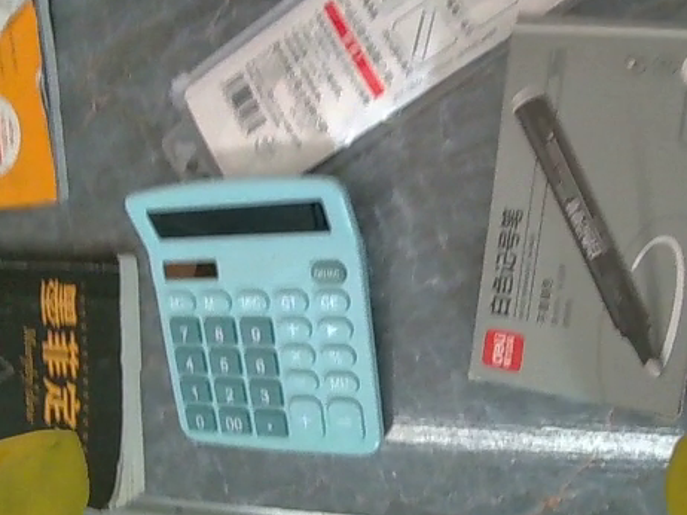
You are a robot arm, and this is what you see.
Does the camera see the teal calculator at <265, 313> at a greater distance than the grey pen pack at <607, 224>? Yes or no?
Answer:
yes
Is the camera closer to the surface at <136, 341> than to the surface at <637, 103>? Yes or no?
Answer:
no
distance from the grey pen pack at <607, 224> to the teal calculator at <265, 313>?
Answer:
Roughly 16.6 centimetres in a straight line.
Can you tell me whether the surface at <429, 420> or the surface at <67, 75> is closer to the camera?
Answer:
Looks like the surface at <429, 420>.
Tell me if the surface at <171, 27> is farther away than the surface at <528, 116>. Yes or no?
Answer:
yes
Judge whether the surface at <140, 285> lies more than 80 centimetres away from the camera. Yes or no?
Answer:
no
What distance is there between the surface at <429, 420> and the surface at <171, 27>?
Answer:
Just about 25.5 centimetres.
